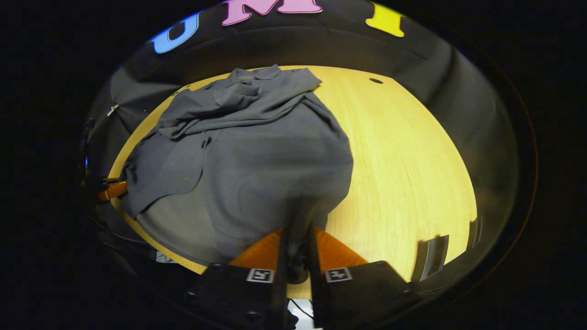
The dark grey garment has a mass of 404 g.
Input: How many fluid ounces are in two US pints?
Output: 32 fluid ounces
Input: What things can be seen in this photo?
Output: A dark grey garment, a light wood table, colourful letters on a dark backdrop, and a gripper with orange fingers are in view.
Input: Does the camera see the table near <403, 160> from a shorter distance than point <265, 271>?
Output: No.
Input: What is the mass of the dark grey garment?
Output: The dark grey garment has a mass of 404 g.
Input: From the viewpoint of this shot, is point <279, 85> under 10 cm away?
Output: No.
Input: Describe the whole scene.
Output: A wide, rounded view looks down at a light wood table with a dark grey piece of clothing lying loosely on it. Black material surrounds the table, with pink, blue and yellow letters at the top. A black gripper with orange fingers reaches in from the bottom.
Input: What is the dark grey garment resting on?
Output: On the wooden table
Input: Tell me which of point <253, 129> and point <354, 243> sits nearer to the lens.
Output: Weighing point <253, 129> against point <354, 243> for camera distance, the nearer is point <354, 243>.
